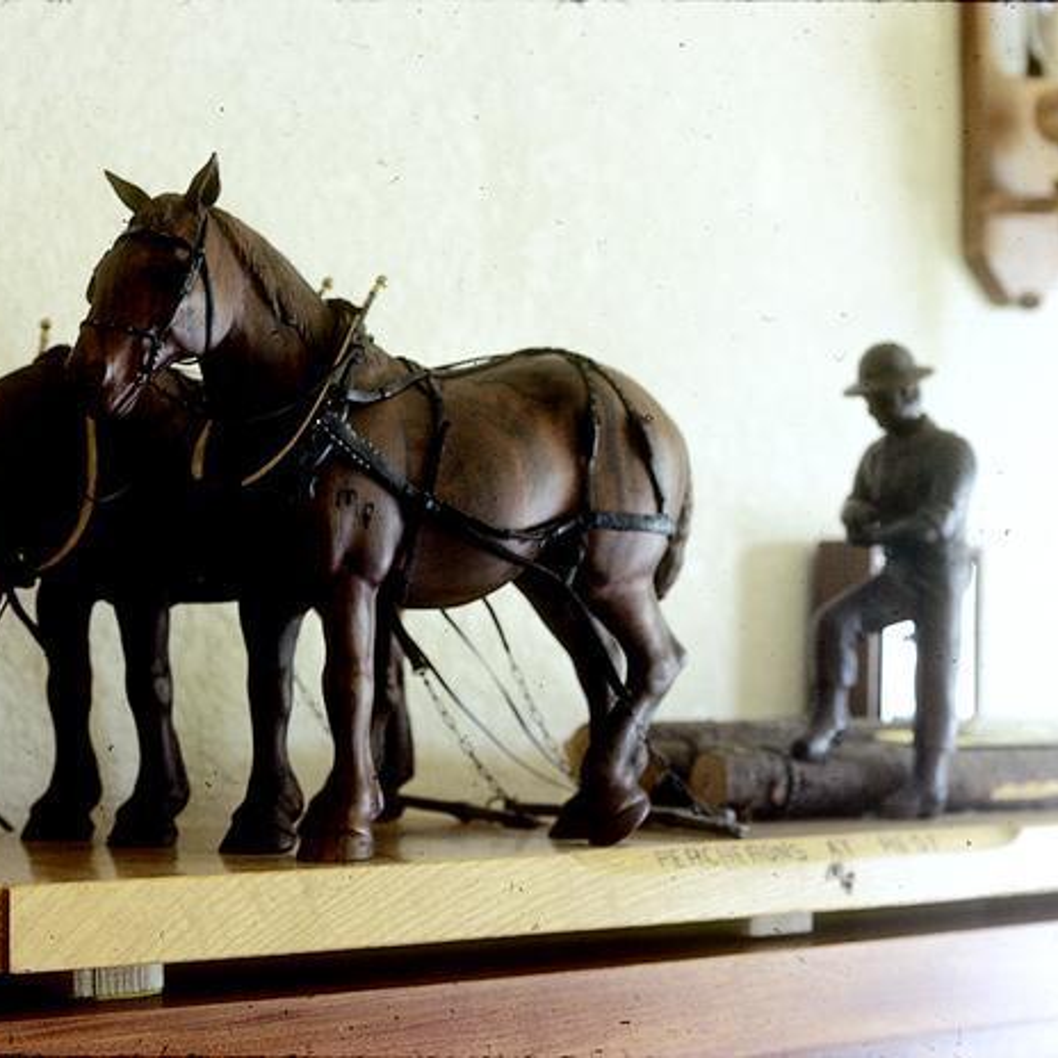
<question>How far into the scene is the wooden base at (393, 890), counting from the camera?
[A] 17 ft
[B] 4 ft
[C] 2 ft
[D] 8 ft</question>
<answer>B</answer>
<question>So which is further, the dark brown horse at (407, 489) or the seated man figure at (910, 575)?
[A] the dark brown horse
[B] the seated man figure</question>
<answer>B</answer>
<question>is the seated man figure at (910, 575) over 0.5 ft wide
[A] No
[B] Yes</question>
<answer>A</answer>
